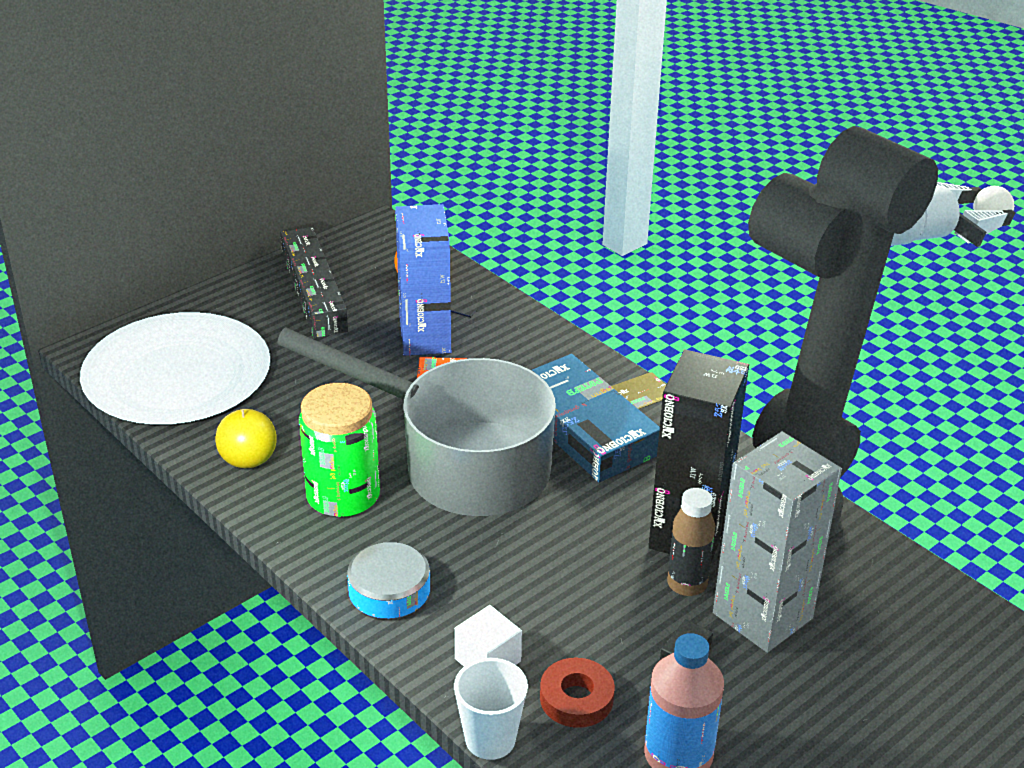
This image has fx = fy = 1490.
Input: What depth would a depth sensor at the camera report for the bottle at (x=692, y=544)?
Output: Approximately 5.0 ft.
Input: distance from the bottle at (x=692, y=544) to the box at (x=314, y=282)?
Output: Approximately 2.3 ft.
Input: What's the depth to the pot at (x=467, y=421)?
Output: Approximately 5.9 ft.
